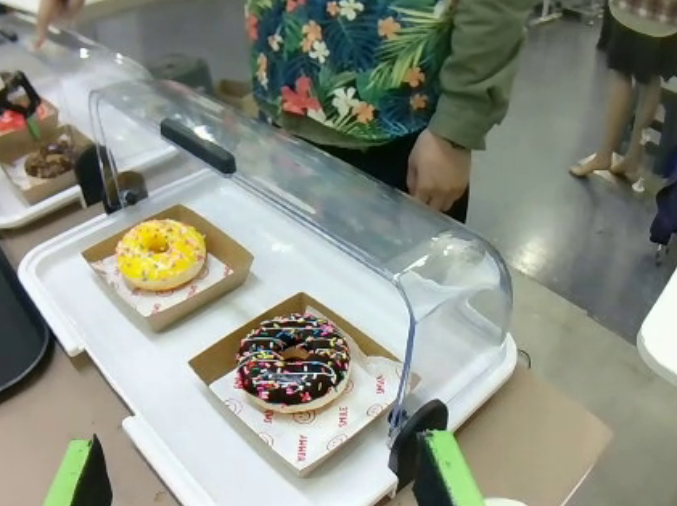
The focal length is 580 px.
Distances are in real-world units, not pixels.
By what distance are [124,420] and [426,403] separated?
252mm

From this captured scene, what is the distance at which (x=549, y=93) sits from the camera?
2972mm

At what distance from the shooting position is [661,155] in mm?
2174

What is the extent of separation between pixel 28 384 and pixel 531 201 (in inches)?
79.77

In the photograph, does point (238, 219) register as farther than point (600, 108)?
No

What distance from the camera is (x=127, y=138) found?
62.1 cm

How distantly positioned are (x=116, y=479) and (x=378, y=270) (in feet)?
0.886

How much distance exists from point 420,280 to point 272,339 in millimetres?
178

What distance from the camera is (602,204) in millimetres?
2169

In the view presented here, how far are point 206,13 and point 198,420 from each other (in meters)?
3.498

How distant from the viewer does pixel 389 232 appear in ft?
1.194

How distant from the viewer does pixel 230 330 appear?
530mm

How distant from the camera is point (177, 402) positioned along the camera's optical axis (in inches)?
18.31

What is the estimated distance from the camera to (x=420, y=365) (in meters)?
0.377

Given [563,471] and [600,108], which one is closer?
[563,471]

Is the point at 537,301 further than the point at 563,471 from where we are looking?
Yes

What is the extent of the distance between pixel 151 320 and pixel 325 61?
0.424m

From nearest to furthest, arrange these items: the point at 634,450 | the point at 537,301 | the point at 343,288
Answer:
the point at 343,288, the point at 634,450, the point at 537,301

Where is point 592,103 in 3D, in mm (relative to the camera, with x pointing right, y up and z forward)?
(1382, 807, 2887)

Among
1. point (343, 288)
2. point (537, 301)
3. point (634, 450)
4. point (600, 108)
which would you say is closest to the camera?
point (343, 288)

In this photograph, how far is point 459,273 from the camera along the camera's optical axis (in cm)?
37.1

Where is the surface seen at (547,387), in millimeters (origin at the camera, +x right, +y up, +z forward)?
(186, -118, 483)

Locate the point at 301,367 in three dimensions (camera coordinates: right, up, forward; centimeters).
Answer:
(-2.9, -9.1, 45.7)
